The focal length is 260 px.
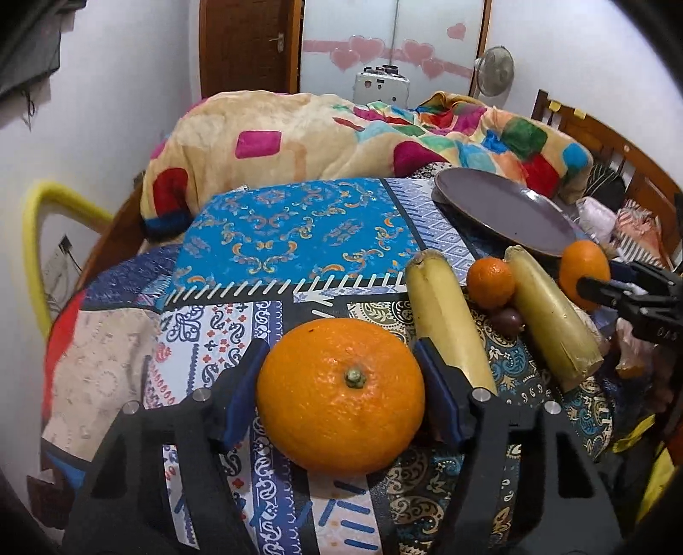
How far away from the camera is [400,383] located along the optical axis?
82 millimetres

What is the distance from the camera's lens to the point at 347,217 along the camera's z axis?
0.241m

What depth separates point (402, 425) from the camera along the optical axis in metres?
0.075

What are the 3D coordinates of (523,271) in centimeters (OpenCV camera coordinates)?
(13.0, -0.3, 15.6)

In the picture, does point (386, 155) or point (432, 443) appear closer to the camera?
point (432, 443)

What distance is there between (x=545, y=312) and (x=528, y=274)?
3.2 cm

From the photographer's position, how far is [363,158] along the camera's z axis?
45.0cm

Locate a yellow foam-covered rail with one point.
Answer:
(30, 240)

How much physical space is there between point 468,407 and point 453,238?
188 millimetres

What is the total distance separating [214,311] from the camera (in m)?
0.157

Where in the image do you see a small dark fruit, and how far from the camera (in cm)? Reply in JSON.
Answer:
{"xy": [506, 320], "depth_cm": 15.0}

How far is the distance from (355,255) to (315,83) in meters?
2.006

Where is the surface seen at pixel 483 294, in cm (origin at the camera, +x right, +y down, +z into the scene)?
(9.3, 1.3, 15.6)

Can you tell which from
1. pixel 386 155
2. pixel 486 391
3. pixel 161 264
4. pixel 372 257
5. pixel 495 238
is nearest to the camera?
pixel 486 391

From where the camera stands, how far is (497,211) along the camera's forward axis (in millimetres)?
271

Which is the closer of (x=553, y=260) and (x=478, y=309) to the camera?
(x=478, y=309)

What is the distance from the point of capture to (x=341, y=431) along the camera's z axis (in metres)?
0.070

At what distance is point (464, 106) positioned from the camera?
2.579 ft

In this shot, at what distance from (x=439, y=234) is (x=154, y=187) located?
0.571m
